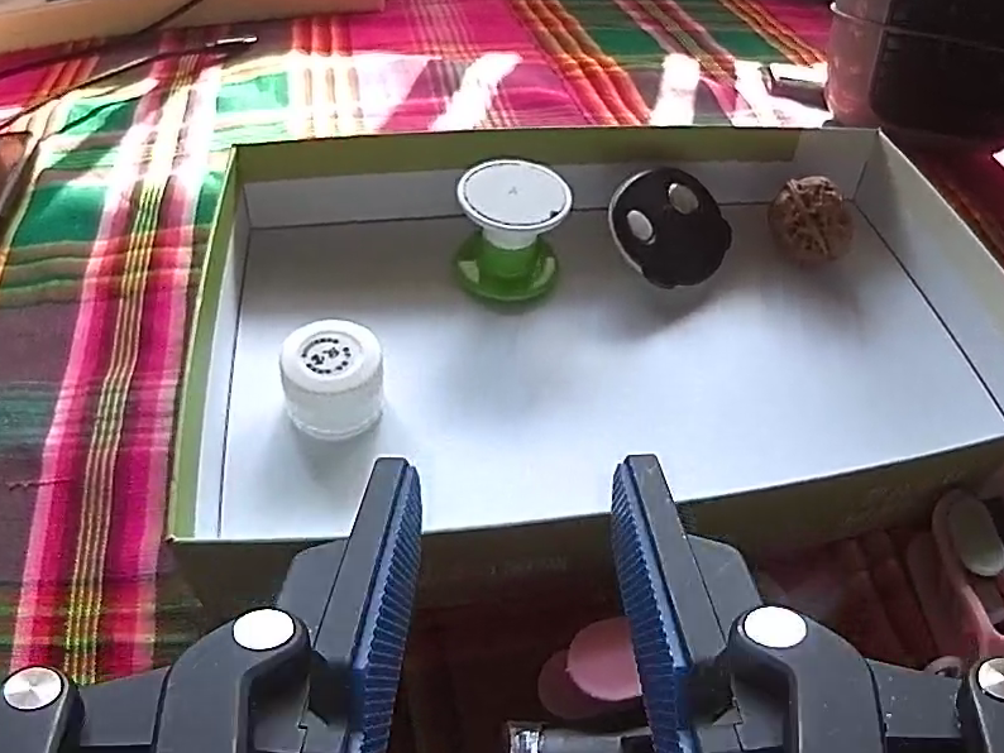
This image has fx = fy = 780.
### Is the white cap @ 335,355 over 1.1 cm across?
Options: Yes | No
Yes

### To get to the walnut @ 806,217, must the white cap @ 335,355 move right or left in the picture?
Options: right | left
right

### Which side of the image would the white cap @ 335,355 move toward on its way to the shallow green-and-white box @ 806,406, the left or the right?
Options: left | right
right

